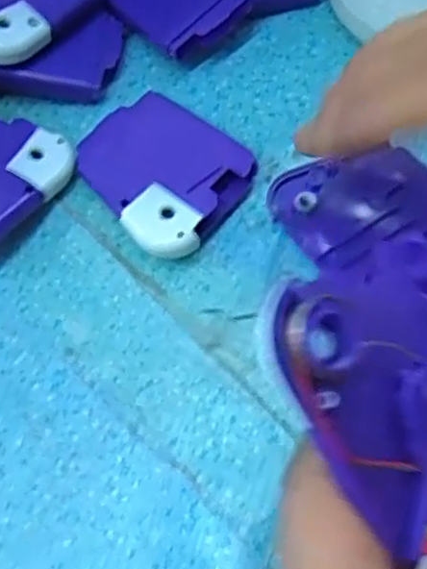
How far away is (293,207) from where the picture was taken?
24.2 cm

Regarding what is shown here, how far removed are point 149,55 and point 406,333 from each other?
176mm

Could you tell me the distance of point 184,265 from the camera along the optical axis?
24.5 centimetres

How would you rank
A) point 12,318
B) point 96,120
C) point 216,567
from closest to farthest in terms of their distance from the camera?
1. point 216,567
2. point 12,318
3. point 96,120

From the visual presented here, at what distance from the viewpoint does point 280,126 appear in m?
0.265

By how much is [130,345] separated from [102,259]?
33mm

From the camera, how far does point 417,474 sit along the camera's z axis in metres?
0.148

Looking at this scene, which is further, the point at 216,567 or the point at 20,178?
the point at 20,178

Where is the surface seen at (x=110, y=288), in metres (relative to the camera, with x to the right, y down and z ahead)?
(-0.036, 0.001, 0.241)

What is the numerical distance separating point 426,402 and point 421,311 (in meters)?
0.022

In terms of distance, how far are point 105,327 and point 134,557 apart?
7.1 centimetres

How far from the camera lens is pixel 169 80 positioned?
275mm

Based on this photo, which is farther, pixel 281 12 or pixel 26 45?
pixel 281 12

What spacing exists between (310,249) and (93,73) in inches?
4.38

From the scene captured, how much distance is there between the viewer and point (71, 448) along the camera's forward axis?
223mm

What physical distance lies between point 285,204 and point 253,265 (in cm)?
2.5

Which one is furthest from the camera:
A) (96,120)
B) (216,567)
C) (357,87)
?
(96,120)

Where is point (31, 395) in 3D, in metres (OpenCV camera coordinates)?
(-0.060, 0.036, 0.229)

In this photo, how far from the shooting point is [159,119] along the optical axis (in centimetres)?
25.9

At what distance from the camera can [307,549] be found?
0.137 meters

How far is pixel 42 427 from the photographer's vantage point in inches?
8.88

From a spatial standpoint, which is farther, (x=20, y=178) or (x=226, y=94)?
(x=226, y=94)

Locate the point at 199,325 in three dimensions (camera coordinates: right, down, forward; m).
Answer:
(-0.005, 0.013, 0.236)
